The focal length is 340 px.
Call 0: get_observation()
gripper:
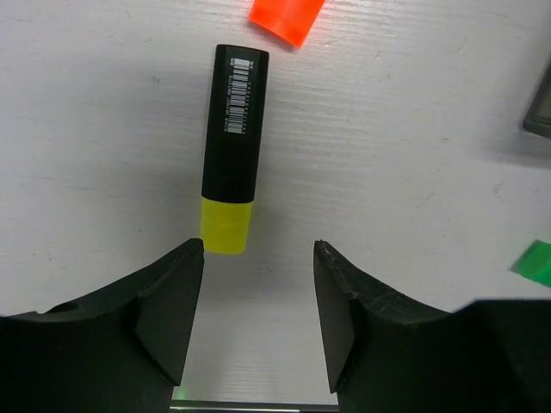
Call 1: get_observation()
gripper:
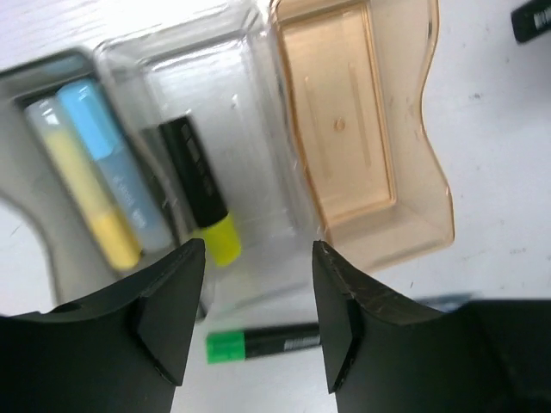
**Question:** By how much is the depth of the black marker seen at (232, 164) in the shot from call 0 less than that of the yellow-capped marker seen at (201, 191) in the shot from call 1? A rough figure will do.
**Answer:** 6 cm

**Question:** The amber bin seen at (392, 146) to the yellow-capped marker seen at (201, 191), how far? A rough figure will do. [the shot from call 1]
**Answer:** 14 cm

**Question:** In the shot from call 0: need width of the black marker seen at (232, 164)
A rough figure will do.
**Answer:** 3 cm

